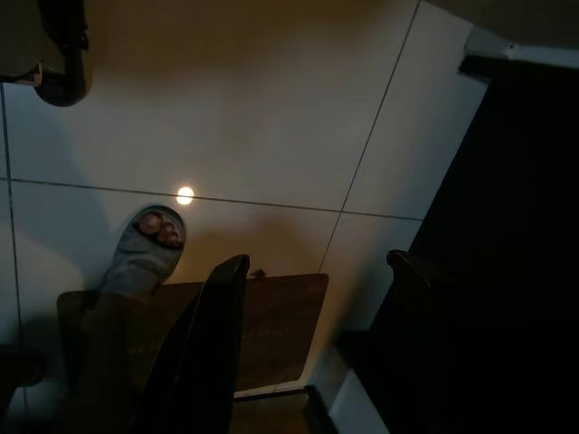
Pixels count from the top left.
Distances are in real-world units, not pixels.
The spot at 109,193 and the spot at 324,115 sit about 39.1 centimeters from each other.
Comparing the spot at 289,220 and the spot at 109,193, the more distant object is the spot at 289,220.
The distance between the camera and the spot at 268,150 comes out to 65.0 centimeters.
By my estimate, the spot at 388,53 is 63.6 centimeters from the camera.
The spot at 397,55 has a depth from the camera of 64.2 centimeters.
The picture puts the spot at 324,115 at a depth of 65.4 centimeters.
